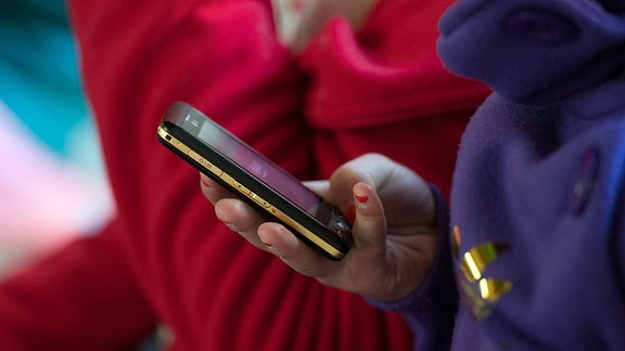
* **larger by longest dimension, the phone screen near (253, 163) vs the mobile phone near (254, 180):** The mobile phone.
